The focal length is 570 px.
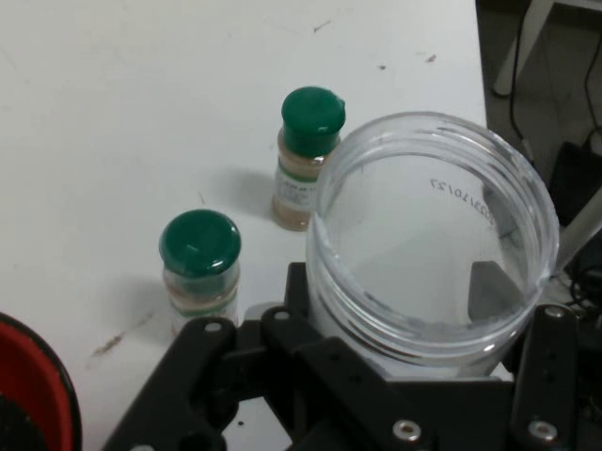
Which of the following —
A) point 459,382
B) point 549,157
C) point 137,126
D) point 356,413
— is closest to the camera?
point 356,413

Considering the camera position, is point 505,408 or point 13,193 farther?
point 13,193

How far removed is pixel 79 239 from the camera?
369mm

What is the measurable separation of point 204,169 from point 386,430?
33.5 centimetres

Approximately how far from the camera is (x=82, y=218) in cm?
37.8

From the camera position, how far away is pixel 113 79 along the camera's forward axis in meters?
0.45

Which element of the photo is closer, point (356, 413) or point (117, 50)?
point (356, 413)

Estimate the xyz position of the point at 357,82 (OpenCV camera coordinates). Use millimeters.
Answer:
(47, -118, 472)

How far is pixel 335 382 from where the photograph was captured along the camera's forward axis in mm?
106

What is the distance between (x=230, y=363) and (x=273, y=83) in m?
0.36

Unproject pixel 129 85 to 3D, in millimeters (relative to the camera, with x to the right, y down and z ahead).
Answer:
(-134, -108, 446)

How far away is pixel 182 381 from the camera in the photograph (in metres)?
0.12

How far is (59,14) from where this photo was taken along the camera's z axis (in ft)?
1.58

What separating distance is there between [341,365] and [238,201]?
0.29m

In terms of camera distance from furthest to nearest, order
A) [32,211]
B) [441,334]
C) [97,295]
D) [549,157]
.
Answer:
[549,157]
[32,211]
[97,295]
[441,334]

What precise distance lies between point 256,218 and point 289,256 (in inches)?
1.44

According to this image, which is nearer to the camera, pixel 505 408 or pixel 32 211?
pixel 505 408

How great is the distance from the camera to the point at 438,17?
20.83 inches

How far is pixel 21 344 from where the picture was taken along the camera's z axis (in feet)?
0.89

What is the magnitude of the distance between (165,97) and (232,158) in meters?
0.08

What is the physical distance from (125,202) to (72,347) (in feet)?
0.34

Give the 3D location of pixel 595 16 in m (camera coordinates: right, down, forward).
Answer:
(0.755, -0.536, 1.471)

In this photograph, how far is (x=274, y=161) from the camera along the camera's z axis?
0.42 metres
